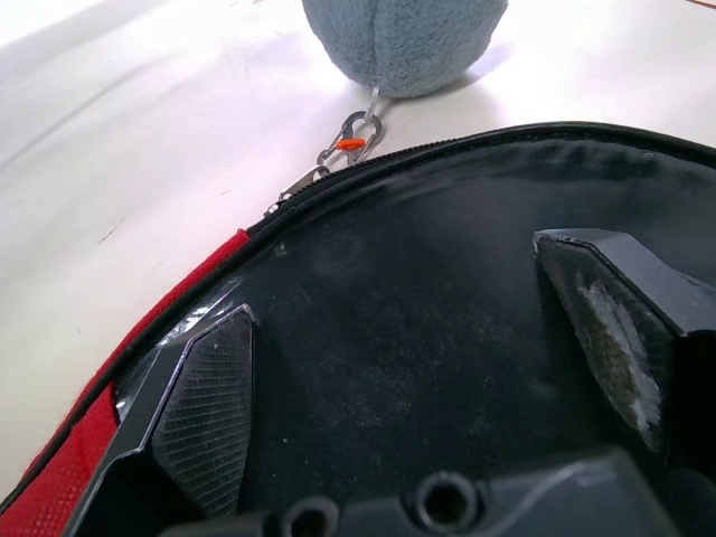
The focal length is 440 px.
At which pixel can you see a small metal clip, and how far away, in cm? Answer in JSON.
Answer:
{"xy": [352, 139], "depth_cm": 15.0}

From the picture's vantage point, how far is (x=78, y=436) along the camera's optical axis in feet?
0.293

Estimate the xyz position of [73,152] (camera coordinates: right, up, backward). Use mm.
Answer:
(-119, 49, -186)

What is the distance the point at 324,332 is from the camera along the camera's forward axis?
0.104m

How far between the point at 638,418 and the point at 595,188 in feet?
0.200

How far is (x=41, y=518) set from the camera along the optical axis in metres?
0.082

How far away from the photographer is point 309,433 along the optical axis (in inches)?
3.62

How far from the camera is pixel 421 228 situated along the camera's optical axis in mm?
112

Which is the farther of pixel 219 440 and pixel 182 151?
pixel 182 151

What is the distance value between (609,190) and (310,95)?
12.1 centimetres

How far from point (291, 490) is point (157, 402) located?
3.5 centimetres

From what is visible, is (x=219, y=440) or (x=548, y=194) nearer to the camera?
(x=219, y=440)

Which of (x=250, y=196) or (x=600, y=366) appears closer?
(x=600, y=366)

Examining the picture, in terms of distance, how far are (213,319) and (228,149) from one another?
8.9 cm

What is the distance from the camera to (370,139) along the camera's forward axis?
150mm

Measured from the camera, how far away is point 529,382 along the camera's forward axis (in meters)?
0.088

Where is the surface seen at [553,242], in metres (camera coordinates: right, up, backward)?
(0.043, 0.006, -0.095)

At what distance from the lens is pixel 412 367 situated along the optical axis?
0.095 metres
